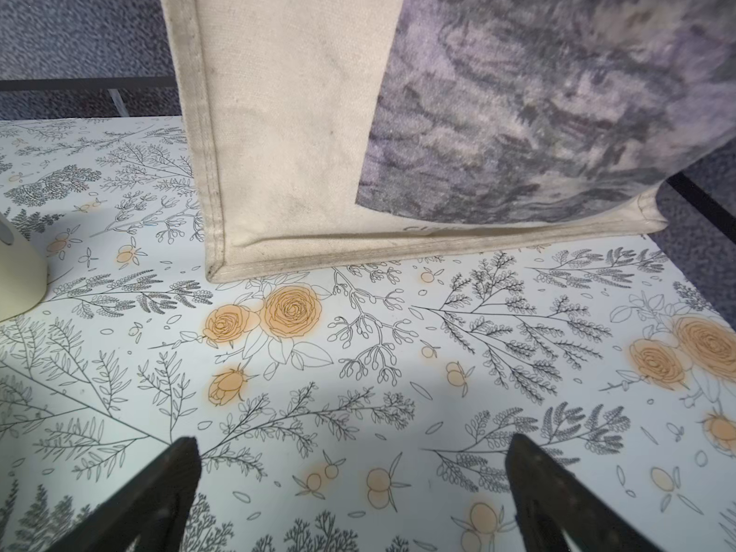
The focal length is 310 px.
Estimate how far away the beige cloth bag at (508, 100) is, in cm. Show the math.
Real size ≈ 22.1 cm
Opposite edges: (188, 137), (710, 77)
Size in the image = √((710 − 188)² + (137 − 77)²) = 525 px
Distance = focal length × real size / size in the image = 310 × 22.1 / 525 = 13.0 cm
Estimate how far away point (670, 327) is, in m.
0.198
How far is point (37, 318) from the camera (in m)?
0.203
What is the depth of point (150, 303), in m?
0.210
